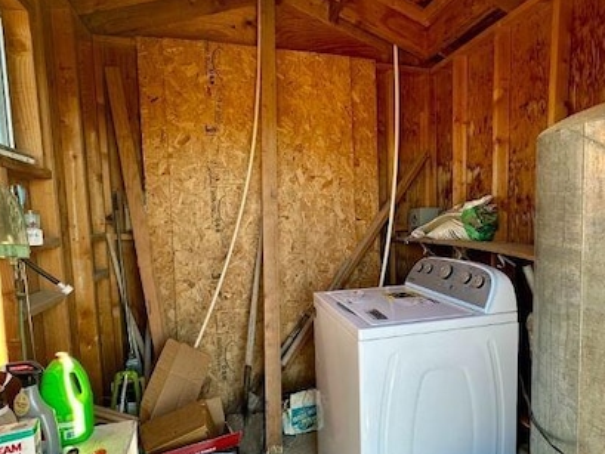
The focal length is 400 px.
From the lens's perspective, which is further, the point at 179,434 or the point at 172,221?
the point at 172,221

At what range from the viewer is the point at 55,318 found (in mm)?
1660

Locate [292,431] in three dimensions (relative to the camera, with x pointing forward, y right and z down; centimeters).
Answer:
(230, -6, 122)

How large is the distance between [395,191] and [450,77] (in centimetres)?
82

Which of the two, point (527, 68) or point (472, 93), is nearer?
point (527, 68)

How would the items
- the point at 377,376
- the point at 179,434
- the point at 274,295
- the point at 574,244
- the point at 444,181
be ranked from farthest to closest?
1. the point at 444,181
2. the point at 274,295
3. the point at 179,434
4. the point at 377,376
5. the point at 574,244

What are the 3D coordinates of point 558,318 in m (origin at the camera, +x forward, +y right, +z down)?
(1.00, 0.68, 0.25)

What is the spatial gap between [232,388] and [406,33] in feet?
8.27

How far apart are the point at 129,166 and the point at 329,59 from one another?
4.54 feet

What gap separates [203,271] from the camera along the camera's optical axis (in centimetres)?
249

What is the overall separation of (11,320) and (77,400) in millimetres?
320

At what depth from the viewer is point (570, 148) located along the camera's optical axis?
0.96 metres

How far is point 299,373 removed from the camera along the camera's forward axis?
8.55 ft

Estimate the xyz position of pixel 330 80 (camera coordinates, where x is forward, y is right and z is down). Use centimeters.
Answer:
(261, 19, -93)

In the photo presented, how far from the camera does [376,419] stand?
134 centimetres

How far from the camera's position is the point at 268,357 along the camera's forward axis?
7.32ft

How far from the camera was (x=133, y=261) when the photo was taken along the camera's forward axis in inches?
98.0

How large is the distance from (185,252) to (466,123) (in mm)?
1869

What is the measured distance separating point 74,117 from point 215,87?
0.81 m

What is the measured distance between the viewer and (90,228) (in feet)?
7.22

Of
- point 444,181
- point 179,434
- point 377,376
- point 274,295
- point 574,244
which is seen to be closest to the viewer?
point 574,244

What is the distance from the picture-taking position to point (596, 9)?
1545 mm

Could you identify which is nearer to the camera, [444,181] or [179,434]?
[179,434]
